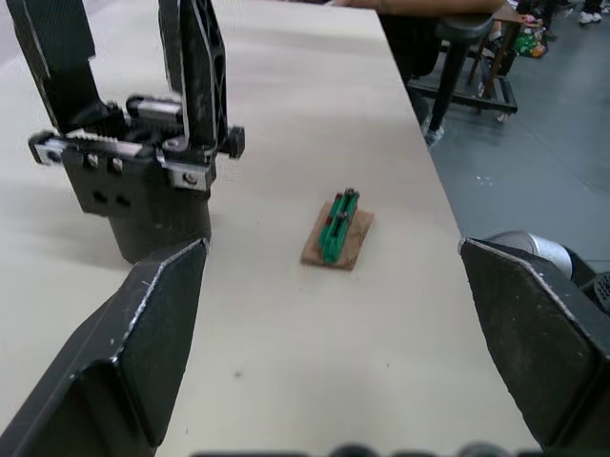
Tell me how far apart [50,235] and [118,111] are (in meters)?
0.08

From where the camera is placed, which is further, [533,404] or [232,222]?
[232,222]

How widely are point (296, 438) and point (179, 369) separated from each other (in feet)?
0.24

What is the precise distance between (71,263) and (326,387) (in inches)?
5.34

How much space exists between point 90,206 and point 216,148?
0.186 feet

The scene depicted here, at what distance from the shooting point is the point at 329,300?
0.18 metres

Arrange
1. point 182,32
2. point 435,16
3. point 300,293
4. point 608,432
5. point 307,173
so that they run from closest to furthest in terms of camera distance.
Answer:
1. point 608,432
2. point 182,32
3. point 300,293
4. point 307,173
5. point 435,16

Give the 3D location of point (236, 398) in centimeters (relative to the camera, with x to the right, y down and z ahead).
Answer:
(-2.5, 6.5, 14.0)

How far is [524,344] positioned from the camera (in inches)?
2.84

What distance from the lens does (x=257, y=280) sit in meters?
0.18

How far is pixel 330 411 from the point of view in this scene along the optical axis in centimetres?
13.9

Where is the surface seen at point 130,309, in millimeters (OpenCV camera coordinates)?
(-30, 14, 64)

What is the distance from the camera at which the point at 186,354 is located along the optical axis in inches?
3.28

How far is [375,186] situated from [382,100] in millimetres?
146

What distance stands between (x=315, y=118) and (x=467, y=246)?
24.3 centimetres

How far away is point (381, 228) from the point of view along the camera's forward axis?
22.0 centimetres

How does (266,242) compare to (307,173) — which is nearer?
(266,242)

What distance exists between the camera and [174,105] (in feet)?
0.56

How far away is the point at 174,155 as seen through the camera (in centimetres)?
14.7

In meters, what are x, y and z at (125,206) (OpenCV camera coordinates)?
(-0.071, -0.008, 0.150)

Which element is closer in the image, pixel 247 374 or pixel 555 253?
pixel 247 374

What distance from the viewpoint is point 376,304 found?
0.585 ft

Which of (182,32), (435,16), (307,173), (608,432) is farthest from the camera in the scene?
(435,16)
